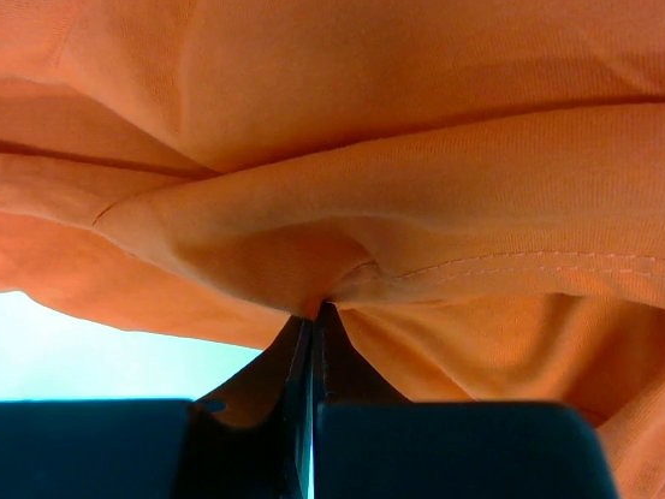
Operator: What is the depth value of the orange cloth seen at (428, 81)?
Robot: 9.6 cm
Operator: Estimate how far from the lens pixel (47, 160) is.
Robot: 15.1 cm
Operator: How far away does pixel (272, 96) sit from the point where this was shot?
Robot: 10.8 cm
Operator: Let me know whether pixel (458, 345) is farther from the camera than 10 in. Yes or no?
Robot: no
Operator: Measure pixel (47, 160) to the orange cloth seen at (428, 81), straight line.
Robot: 12.4 cm
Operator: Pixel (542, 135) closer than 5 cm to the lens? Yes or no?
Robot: no
